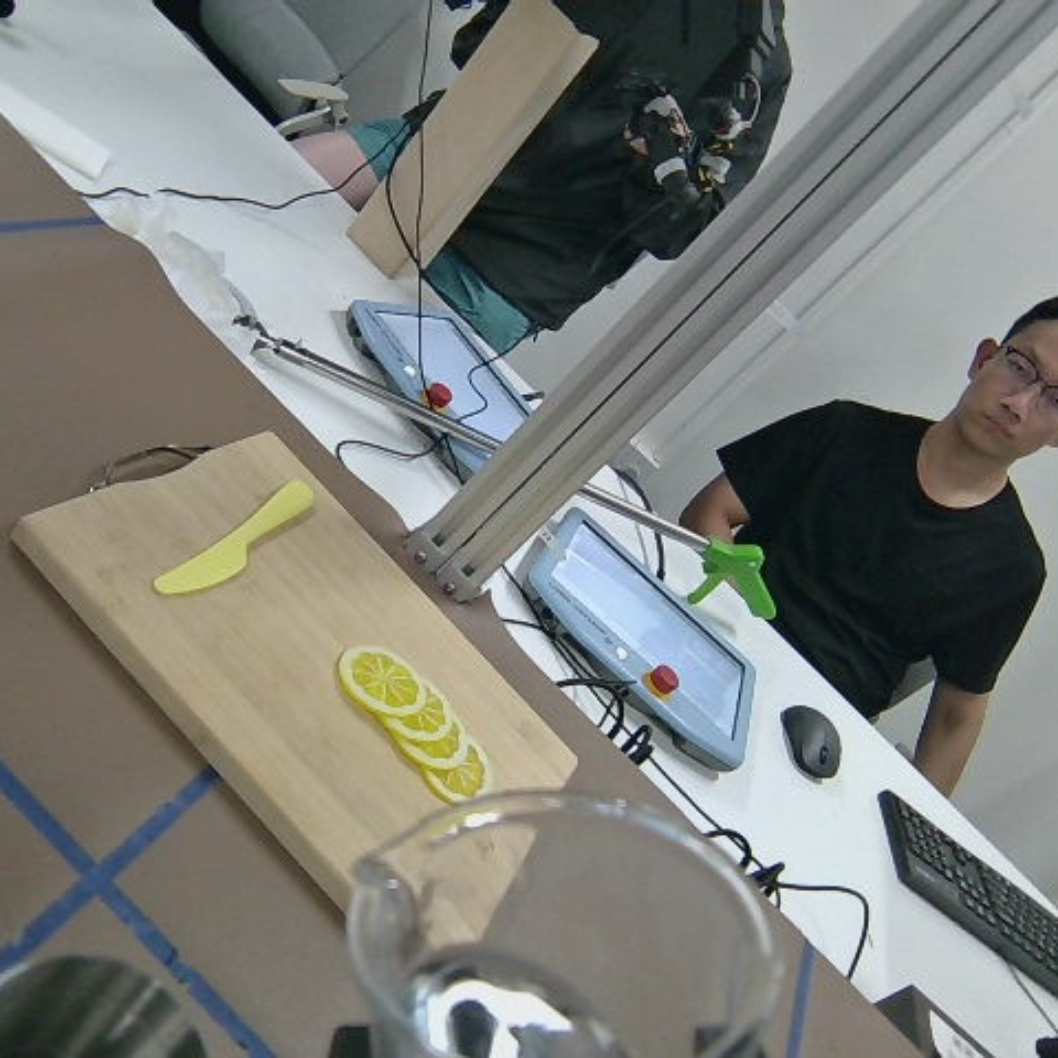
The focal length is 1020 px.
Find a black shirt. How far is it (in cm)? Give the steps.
Position in the image: (887, 578)
Edges: (827, 406), (951, 682)
Apparent size = √((951 − 827)² + (682 − 406)²) = 303 px
Physical size ≈ 49.6 cm
Depth = focal length × physical size ÷ apparent size = 1020 × 49.6 ÷ 303 = 167.0 cm
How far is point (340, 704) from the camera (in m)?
0.608
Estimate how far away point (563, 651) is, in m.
1.029
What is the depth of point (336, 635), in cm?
64.6
